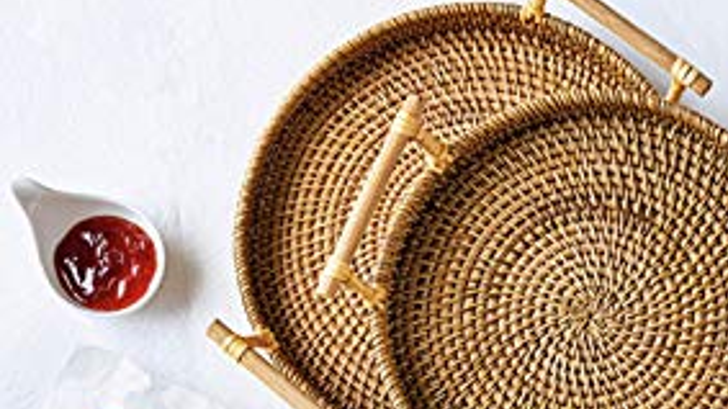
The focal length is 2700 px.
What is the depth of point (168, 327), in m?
1.41
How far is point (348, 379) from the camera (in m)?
1.38
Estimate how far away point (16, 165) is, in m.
1.43
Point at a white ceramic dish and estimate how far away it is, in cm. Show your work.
Position in the image: (68, 214)
Endpoints: (11, 186), (155, 289)
Apparent size = √((155 - 11)² + (289 - 186)²) = 177 px
Physical size ≈ 9.2 cm
Depth = focal length × physical size / apparent size = 2700 × 9.2 / 177 = 140.3 cm
